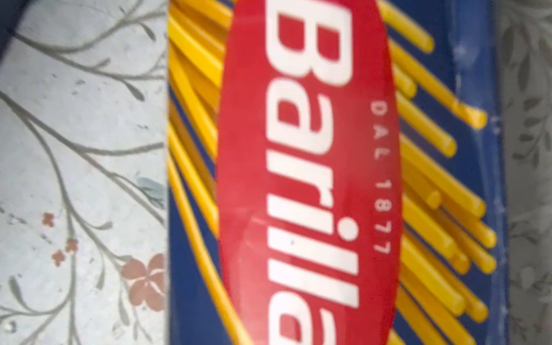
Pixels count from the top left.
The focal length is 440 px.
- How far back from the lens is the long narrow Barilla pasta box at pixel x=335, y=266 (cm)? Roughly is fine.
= 7
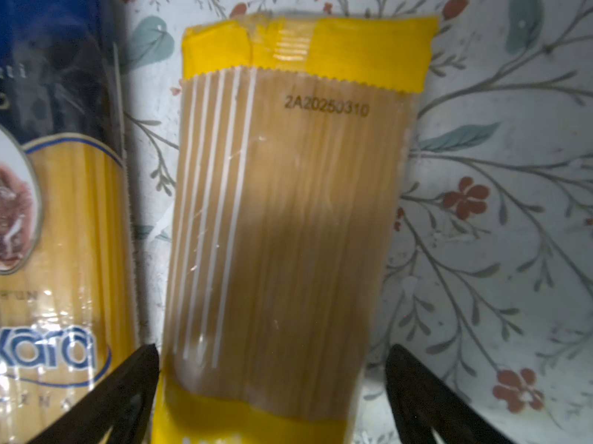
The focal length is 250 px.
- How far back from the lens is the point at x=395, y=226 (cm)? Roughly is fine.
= 11
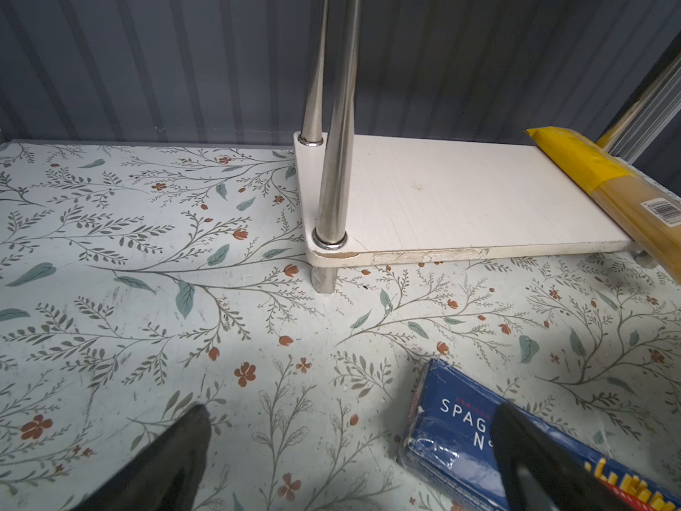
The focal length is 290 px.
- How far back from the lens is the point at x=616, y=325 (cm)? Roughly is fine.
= 31
